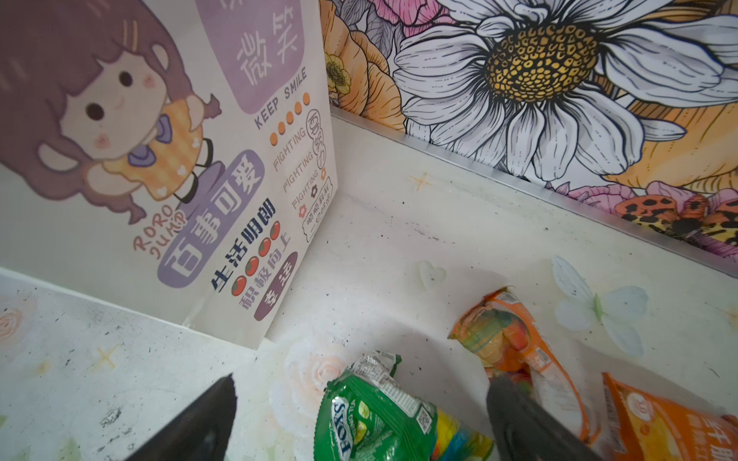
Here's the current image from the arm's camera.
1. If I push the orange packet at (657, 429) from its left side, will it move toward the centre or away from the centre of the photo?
away from the centre
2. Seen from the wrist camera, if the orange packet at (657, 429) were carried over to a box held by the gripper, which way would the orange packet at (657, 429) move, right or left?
left
